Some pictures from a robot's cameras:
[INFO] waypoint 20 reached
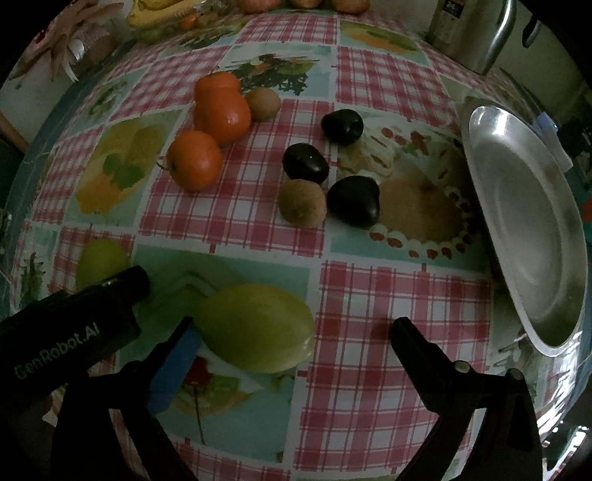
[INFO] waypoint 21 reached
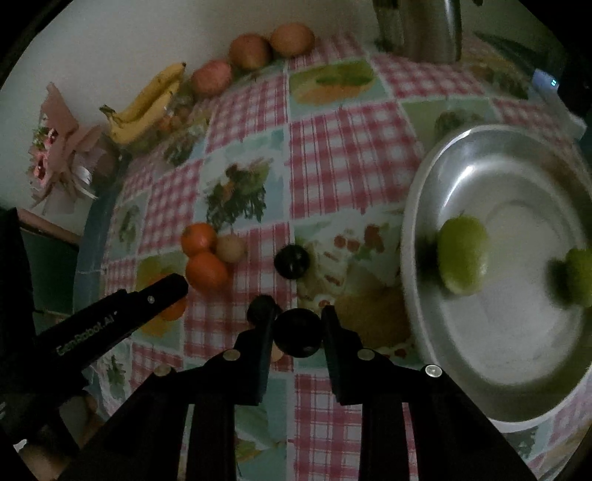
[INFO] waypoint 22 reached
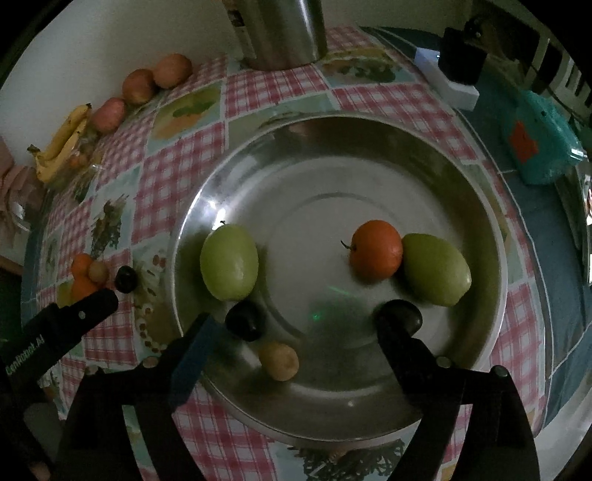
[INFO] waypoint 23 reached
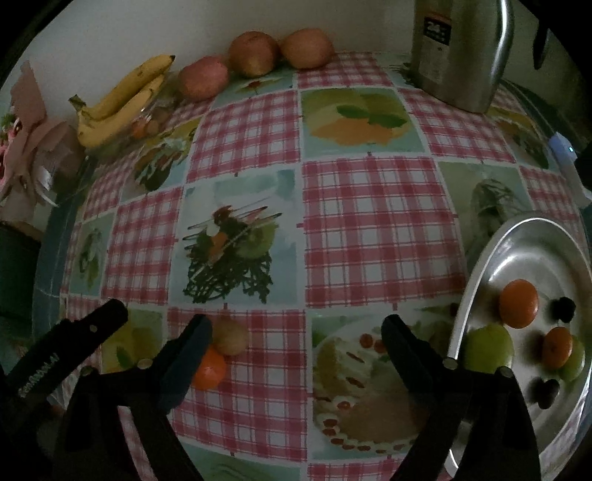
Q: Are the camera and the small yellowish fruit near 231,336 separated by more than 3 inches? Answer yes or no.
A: yes
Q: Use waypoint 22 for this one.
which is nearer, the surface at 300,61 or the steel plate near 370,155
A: the steel plate near 370,155
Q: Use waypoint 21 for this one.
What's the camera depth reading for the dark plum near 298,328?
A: around 4.6 inches
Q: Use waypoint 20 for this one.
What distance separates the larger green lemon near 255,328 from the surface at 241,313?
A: around 0.3 inches
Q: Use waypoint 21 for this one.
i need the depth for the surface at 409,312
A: around 4.4 inches
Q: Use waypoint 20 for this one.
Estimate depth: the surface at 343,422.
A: around 3.8 inches
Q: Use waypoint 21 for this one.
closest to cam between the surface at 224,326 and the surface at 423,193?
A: the surface at 423,193
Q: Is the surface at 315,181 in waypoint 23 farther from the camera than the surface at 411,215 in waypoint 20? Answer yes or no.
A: yes
